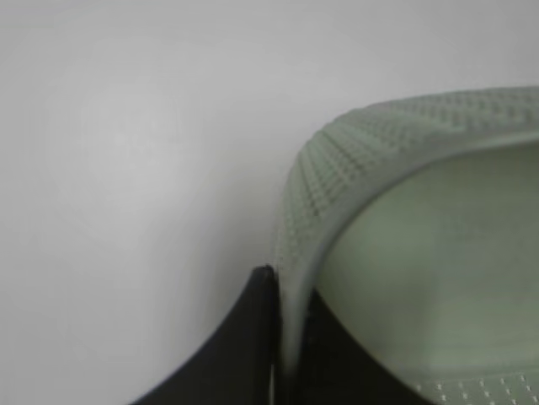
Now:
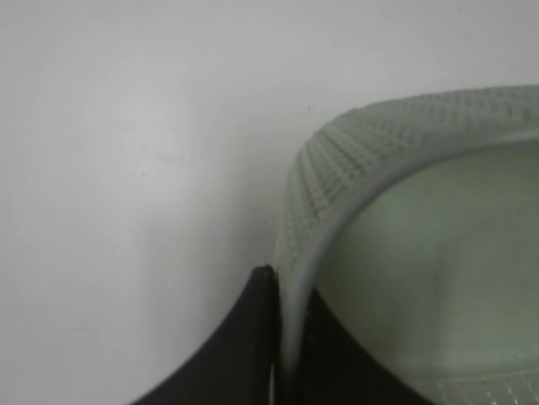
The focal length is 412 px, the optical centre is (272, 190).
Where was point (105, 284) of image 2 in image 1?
[117, 247]
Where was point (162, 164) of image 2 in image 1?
[163, 149]
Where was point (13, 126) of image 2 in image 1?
[43, 119]
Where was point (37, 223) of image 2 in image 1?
[61, 196]
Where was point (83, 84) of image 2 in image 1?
[100, 86]
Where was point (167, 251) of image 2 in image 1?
[167, 219]
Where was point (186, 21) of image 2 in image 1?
[182, 37]
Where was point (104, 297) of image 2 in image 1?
[115, 257]
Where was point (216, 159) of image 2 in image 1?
[206, 145]
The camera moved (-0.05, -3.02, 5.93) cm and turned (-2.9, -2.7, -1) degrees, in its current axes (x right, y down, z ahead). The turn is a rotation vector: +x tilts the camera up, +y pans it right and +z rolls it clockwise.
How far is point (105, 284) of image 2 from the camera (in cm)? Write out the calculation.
Match in image 1: (117, 247)
Lens distortion: small
Corrected for the turn = (117, 247) rotated by (2.9, 2.7, 1) degrees = (139, 223)
Disparity in y = 223 - 284 = -61 px
Pixels from centre = 223 - 190 = 33 px
Depth = (focal length * move down - pixels from centre * move ahead) / disparity = (412 * (-3.02) - 33 * 5.93) / (-61) = (-1244.24 - 195.69) / (-61) = -1439.93 / (-61) = 23.6 cm
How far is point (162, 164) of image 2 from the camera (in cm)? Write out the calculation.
Match in image 1: (163, 149)
Lens distortion: small
Corrected for the turn = (163, 149) rotated by (2.9, 2.7, 1) degrees = (184, 127)
Disparity in y = 127 - 164 = -37 px
Pixels from centre = 127 - 190 = -63 px
Depth = (focal length * move down - pixels from centre * move ahead) / disparity = (412 * (-3.02) - (-63) * 5.93) / (-37) = (-1244.24 - (-373.59)) / (-37) = -870.65 / (-37) = 23.5 cm
